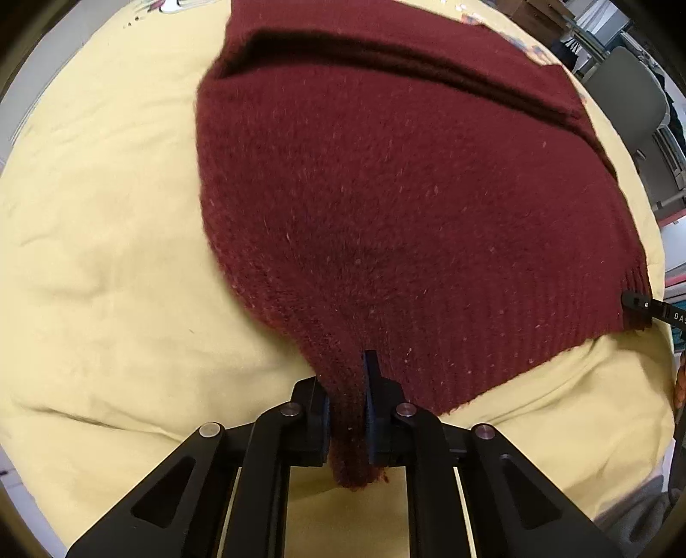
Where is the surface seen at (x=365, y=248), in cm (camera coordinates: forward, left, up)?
(11.6, -0.8, 1.9)

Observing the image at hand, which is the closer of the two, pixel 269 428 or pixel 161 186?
pixel 269 428

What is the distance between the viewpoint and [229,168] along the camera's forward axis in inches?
4.73

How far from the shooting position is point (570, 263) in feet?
0.42

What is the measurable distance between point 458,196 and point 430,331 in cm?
7.4

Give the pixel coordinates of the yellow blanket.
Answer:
(99, 241)

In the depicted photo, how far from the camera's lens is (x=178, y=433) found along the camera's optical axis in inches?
3.94

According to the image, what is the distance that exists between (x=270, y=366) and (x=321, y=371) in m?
0.03

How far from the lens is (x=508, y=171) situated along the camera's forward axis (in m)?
0.14

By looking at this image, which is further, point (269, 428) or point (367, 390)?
point (367, 390)

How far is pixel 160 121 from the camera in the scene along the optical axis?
0.13 m

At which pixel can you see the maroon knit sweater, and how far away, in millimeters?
(407, 193), 124 millimeters

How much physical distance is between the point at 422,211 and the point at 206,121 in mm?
143

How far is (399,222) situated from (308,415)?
3.60 inches

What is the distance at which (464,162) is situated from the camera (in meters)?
0.13

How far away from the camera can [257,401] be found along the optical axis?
109 millimetres

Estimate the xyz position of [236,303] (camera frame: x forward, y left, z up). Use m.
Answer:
(0.115, 0.051, -0.006)

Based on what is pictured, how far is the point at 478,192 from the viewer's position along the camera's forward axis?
0.13 meters

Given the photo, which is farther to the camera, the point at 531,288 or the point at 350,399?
the point at 531,288
